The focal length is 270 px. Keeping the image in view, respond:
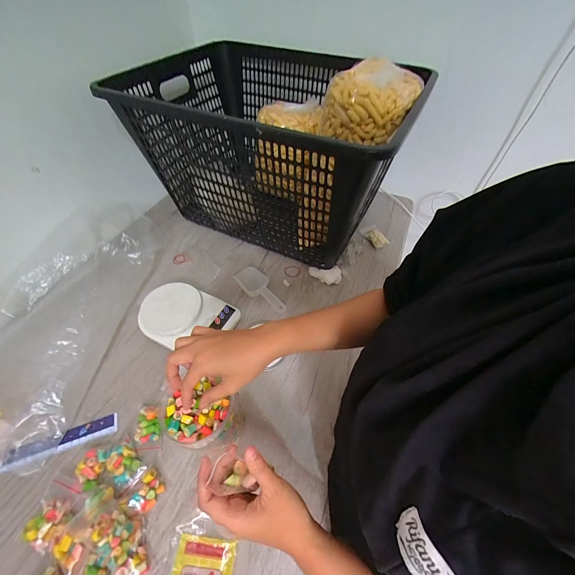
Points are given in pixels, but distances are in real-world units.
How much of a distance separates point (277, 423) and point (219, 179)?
1.467 feet

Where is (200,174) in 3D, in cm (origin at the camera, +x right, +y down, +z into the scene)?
(-17.1, -22.4, 53.7)

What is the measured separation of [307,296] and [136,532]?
448mm

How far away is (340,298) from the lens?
1.948 ft

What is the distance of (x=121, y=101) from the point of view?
48.1 centimetres

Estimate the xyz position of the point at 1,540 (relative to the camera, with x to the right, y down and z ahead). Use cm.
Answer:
(-36.4, 32.3, 34.5)

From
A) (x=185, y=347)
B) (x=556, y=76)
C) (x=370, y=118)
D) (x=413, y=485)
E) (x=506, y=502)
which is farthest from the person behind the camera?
(x=556, y=76)

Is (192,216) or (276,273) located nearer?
(276,273)

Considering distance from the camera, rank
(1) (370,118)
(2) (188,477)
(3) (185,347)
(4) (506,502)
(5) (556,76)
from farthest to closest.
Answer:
1. (5) (556,76)
2. (1) (370,118)
3. (2) (188,477)
4. (3) (185,347)
5. (4) (506,502)

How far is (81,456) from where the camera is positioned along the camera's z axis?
40.0 cm

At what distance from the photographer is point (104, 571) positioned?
321mm

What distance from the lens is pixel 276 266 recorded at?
0.644 metres

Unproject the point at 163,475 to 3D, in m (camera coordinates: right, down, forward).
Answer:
(-0.177, 0.269, 0.386)

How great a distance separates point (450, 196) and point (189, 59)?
766 millimetres

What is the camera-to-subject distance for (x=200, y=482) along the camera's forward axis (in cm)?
25.9

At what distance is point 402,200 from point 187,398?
2.526 feet

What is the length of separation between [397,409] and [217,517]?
0.641 ft

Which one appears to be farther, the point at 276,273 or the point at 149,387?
the point at 276,273

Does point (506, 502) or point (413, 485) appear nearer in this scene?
point (506, 502)

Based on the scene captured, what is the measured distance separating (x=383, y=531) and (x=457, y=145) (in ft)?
2.739

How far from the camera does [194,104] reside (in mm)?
706

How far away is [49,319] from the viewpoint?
1.422 feet

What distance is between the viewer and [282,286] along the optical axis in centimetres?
61.1
